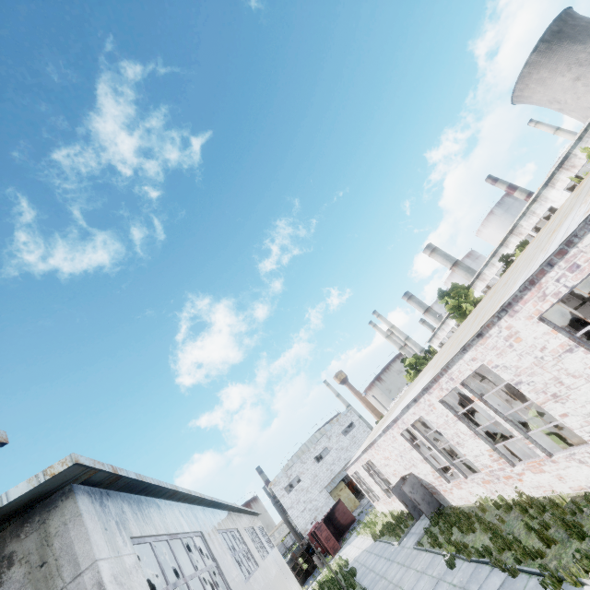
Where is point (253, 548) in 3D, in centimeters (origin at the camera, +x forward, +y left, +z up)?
(1689, 240, -1454)

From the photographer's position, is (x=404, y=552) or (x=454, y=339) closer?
(x=454, y=339)

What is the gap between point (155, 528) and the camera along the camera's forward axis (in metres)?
6.94

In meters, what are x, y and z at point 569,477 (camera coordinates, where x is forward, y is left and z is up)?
(9.08, -8.44, -5.63)

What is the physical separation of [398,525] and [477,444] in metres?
13.5

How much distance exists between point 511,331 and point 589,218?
11.4 feet

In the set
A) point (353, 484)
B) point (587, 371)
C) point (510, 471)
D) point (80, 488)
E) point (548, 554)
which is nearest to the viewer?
point (80, 488)

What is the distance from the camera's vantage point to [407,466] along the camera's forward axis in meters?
18.4

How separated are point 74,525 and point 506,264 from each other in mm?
27602

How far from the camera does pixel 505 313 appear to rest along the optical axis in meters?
7.88

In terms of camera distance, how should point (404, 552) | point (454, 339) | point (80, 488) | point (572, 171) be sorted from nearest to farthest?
point (80, 488)
point (454, 339)
point (404, 552)
point (572, 171)

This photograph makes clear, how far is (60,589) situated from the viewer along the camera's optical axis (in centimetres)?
425

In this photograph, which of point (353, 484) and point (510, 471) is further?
point (353, 484)

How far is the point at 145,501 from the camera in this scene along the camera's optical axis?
738cm

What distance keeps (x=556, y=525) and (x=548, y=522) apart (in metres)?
0.42

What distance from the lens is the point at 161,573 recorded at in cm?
618

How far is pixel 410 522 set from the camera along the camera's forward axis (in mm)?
20078

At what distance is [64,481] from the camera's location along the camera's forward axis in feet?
16.0

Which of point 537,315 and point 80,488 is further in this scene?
point 537,315

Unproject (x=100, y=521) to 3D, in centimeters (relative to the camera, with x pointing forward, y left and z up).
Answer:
(515, 339, -395)

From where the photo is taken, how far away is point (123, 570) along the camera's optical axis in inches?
192

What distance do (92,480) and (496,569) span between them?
12.2 metres

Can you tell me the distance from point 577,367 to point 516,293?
223cm
